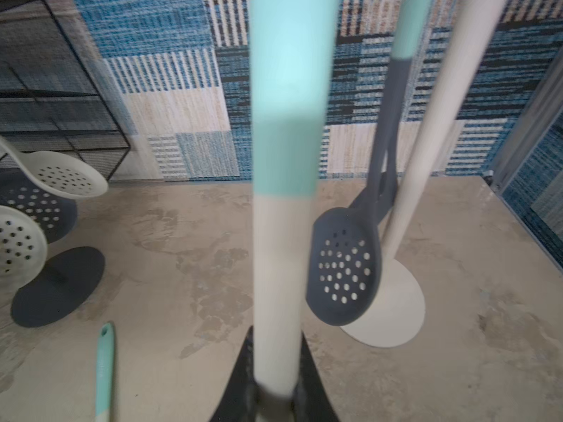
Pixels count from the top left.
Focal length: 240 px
The range from the camera to the dark skimmer @ 343,266 is 0.239 m.
From the lens, the spot at pixel 169,88 is about 0.458 m away.
Comparing the spot at pixel 190,337 and the spot at pixel 61,285, the smaller distance from the camera belongs to the spot at pixel 190,337.
The camera sees the spot at pixel 249,405 at a depth of 0.061 m.
From the camera's viewpoint, the farther of the spot at pixel 33,333 and the spot at pixel 204,198 is the spot at pixel 204,198.
From the viewpoint of this photo, the spot at pixel 363,48 is 0.402 m away.
Straight-line distance, the dark skimmer @ 343,266 to the spot at pixel 61,285: 0.465 m.
